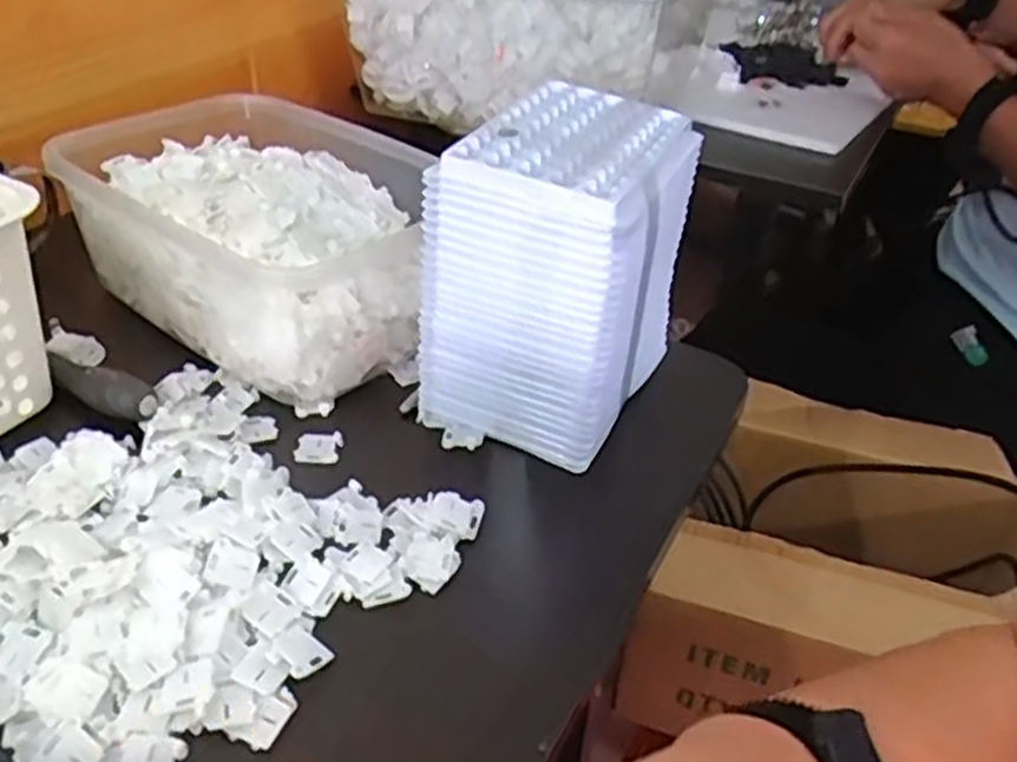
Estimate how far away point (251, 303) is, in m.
0.496
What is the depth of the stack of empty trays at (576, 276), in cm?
46.0
